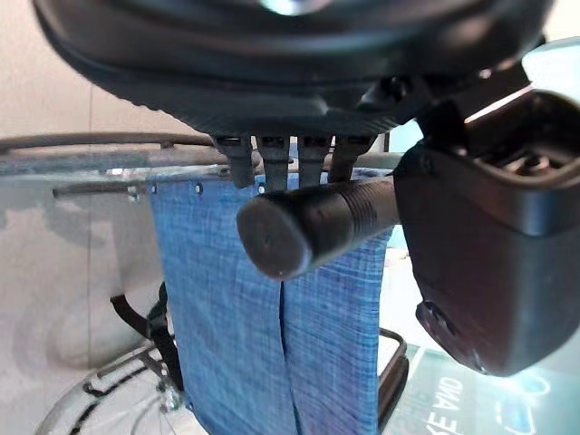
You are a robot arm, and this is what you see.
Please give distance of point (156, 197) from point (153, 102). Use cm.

41.6 centimeters.

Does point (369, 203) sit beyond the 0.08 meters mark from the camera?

Yes.

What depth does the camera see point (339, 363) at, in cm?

29.5 centimeters.

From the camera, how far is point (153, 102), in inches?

2.4 inches.

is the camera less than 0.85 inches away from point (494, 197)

No.

